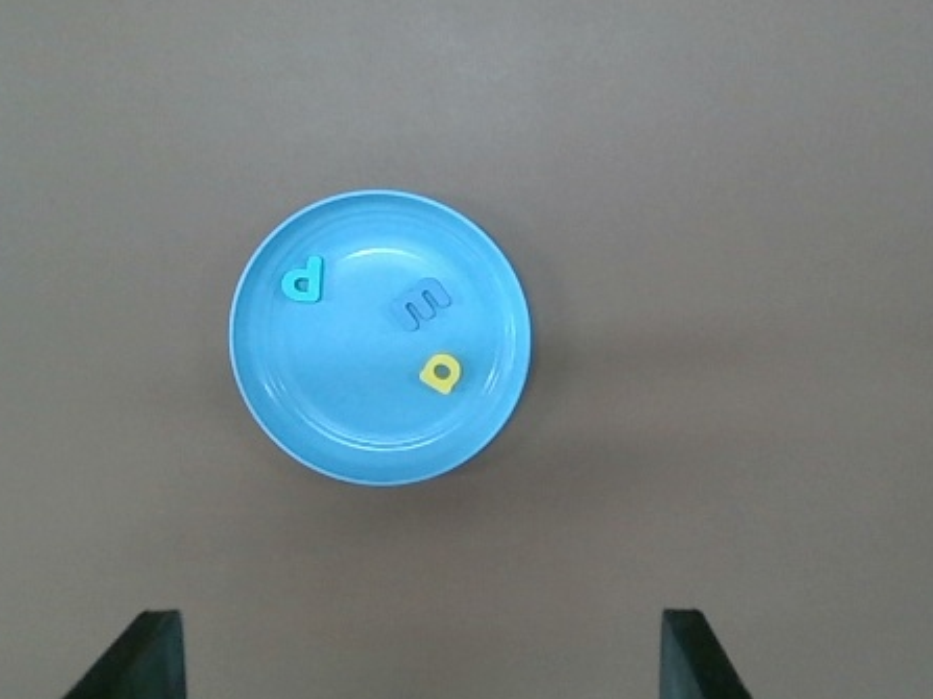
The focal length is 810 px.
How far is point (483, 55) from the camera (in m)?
0.526
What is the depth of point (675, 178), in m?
0.540
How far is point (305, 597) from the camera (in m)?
0.586
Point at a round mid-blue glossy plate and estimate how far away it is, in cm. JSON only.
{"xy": [378, 322], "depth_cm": 54.9}
